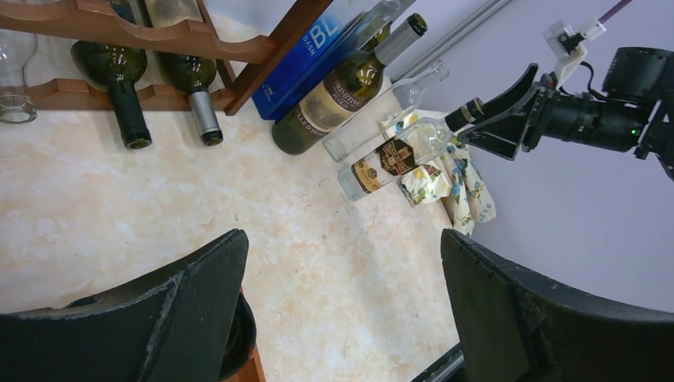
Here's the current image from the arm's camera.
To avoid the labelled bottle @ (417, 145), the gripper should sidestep left.
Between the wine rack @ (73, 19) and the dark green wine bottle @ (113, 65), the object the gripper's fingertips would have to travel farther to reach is the dark green wine bottle.
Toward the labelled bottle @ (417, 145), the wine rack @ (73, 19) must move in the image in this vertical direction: down.
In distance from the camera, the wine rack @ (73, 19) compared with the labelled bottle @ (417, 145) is closer.
